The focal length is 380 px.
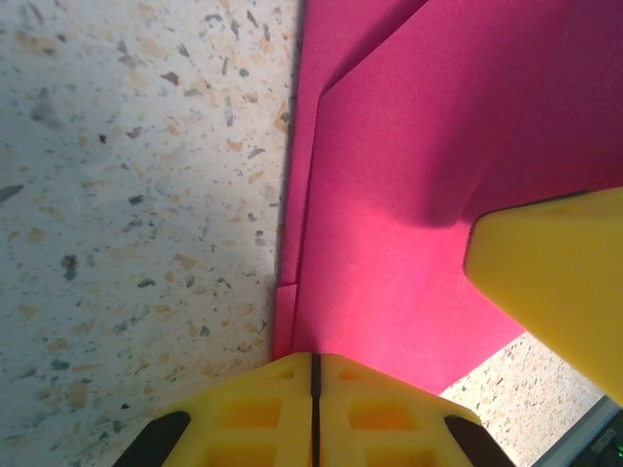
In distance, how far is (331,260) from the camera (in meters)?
0.089

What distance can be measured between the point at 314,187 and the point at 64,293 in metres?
0.051

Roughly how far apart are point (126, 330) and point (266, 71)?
5.6cm

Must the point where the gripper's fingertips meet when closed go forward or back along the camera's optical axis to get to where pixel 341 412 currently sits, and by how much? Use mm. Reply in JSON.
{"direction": "back", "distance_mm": 30}

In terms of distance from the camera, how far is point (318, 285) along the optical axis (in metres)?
0.090

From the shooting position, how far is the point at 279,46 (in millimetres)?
73

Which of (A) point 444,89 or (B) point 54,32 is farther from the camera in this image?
(A) point 444,89

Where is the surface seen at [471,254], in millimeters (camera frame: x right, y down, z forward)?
(34, 4, 79)

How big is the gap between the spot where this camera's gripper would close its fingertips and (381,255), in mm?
33

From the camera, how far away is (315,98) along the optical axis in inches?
3.08

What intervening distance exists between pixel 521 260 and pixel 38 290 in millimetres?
84

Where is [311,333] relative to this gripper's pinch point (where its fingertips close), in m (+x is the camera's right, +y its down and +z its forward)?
(-0.001, -0.010, 0.000)

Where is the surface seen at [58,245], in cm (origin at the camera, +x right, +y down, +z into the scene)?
(-4.1, 0.2, 6.1)

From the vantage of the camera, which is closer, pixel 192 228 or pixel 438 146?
pixel 192 228

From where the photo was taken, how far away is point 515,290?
0.234 ft

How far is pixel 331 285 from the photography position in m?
0.091

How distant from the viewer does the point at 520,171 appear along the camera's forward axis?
0.110m

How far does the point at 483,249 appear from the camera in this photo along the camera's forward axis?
0.251ft

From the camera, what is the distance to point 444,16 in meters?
0.083

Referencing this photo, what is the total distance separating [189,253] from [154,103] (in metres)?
0.028

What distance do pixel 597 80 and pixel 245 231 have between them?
11.6cm

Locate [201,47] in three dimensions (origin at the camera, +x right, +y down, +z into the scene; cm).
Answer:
(-1.9, -3.2, 6.5)

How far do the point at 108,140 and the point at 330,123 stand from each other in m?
0.042

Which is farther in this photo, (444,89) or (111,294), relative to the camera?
(444,89)

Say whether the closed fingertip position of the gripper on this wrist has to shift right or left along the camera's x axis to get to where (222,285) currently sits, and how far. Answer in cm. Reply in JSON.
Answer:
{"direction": "left", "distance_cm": 2.0}
